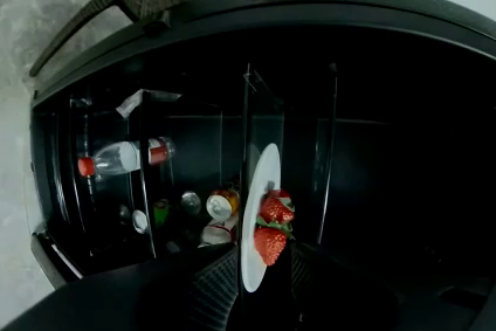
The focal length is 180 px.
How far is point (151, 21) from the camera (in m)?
0.10
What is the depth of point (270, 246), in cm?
15.9
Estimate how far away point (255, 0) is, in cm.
8.7
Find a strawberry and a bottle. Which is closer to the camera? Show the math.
Strawberry: pixel (269, 242), depth ≈ 16.0 cm
Bottle: pixel (116, 159), depth ≈ 31.8 cm
Depths: 16.0 < 31.8
Closer to the camera: strawberry
